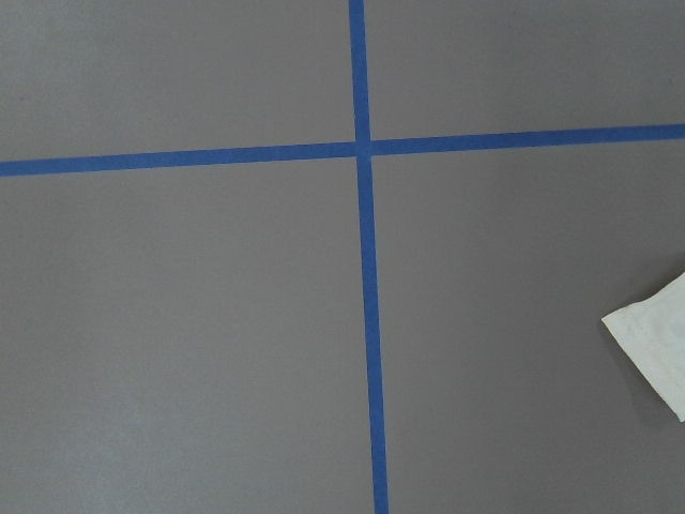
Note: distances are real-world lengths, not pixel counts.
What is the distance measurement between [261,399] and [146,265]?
0.396 ft

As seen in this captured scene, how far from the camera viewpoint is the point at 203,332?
339 mm

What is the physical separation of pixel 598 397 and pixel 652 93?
0.206 metres

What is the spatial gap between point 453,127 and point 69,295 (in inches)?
11.10

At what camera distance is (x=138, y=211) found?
334 millimetres

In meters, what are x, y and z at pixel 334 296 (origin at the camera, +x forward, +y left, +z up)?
(0.337, 0.006, -0.024)

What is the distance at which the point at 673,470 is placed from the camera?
0.343 meters

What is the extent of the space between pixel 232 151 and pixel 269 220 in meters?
0.051

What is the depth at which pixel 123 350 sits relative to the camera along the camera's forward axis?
1.117ft

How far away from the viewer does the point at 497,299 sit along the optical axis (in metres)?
0.337

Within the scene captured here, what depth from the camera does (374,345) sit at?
339 mm

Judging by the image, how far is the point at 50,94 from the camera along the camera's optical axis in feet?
1.078

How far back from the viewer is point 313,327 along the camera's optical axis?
1.110 ft

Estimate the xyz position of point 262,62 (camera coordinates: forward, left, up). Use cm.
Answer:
(32.6, 5.3, 12.9)

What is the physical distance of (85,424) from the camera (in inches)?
13.56

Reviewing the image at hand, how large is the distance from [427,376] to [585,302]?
0.118 meters

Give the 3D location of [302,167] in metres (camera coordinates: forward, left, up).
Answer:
(0.331, 0.027, 0.061)

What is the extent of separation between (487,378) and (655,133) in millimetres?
197
